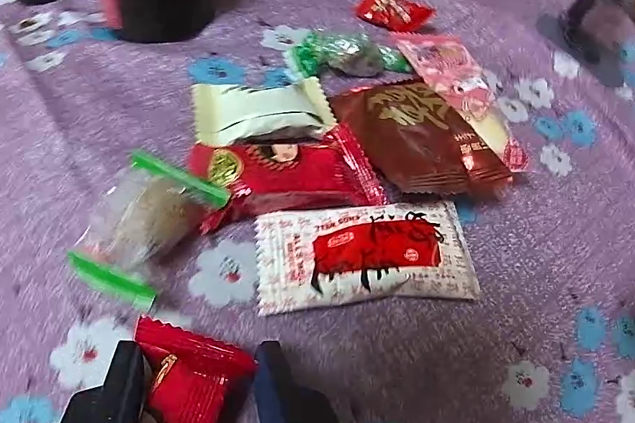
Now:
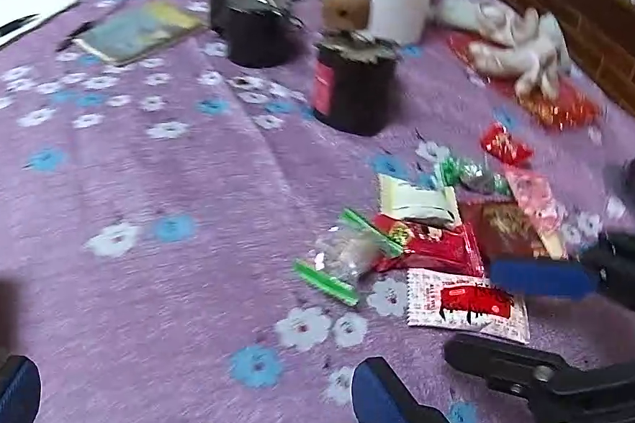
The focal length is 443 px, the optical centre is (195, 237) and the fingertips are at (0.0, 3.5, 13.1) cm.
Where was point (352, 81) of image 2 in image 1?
out of view
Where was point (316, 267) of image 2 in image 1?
[93, 256]
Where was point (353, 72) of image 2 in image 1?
out of view
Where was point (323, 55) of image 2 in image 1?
out of view
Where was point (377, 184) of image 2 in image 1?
[192, 101]
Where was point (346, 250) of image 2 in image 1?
[128, 221]
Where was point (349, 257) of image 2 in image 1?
[135, 230]
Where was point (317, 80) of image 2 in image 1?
out of view
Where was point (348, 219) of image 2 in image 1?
[139, 169]
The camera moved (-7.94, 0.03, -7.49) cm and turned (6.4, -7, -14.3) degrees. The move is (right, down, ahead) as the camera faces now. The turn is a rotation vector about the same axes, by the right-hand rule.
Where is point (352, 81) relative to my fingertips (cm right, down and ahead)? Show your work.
Match in image 1: out of view, so can't triangulate
Estimated depth ~ 26.5 cm
Right of the camera ~ 10.3 cm
Down from the camera ~ -10.2 cm
From the fingertips = (right, down, depth) - fingertips = (10.3, -10.2, 26.5) - (0.0, 3.5, 13.1) = (10.3, -13.7, 13.4) cm
Between the fingers? no
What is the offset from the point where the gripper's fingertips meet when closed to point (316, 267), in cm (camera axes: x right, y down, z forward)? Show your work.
Match in image 1: (93, 256)
Lens distortion: small
Without the rotation = (93, 256) rotated by (-6.4, 7, 14.3) degrees = (140, 286)
Shift in x = 140 - 316 = -176 px
Pixels from centre = 140 - 195 = -55 px
Depth = (focal length * move right - pixels from centre * move ahead) / shift = (443 * (-7.94) - (-55) * (-7.49)) / (-176) = (-3517.42 - 411.95) / (-176) = -3929.37 / (-176) = 22.3 cm
Right of the camera = (x - centre x) * depth / focal length = (316 - 195) * 22.3 / 443 = 6.1 cm
Down from the camera = (y - centre y) * depth / focal length = (267 - 237) * 22.3 / 443 = 1.5 cm
From the fingertips = (right, down, depth) - fingertips = (6.1, 1.5, 22.3) - (0.0, 3.5, 13.1) = (6.1, -2.0, 9.2) cm
Between the fingers? no
